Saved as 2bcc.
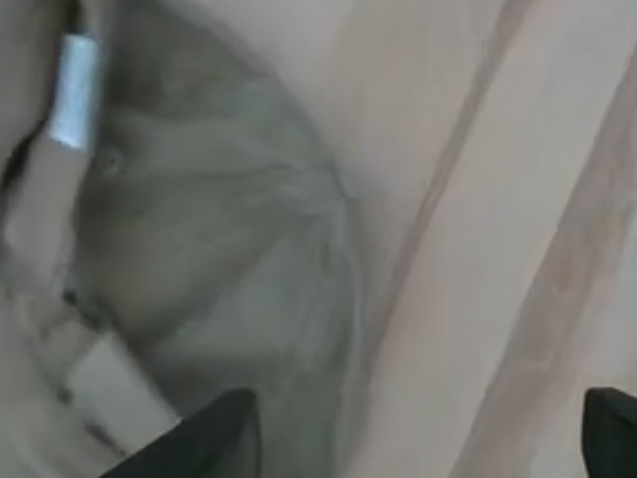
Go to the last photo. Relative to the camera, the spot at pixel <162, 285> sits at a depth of 24.7 cm.
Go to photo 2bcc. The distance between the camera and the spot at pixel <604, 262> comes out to 25.7 cm.
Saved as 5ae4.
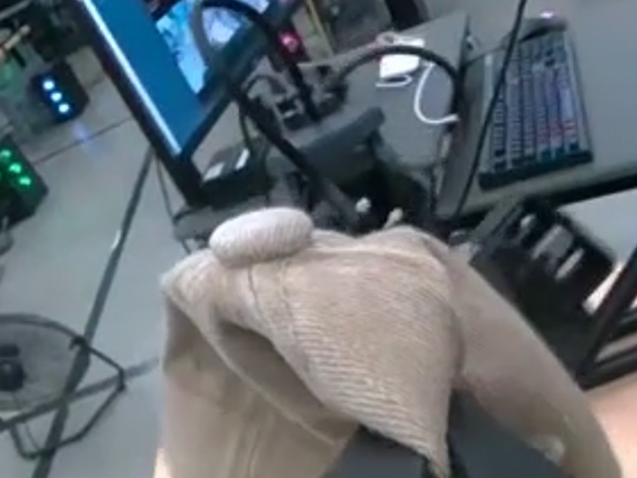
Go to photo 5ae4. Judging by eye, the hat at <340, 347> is 10.0 cm from the camera.
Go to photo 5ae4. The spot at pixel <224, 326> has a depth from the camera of 12.0 cm.
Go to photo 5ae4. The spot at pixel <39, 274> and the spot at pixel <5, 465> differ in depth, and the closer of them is the spot at pixel <5, 465>.
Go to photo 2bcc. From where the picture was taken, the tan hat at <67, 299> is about 23.3 cm away.
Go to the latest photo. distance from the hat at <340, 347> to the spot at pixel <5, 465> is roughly 305.0 cm
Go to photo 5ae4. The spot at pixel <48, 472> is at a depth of 262.8 cm.
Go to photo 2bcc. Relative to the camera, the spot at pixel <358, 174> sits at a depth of 25.7 cm.
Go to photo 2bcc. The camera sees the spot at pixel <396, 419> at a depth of 26.3 cm.
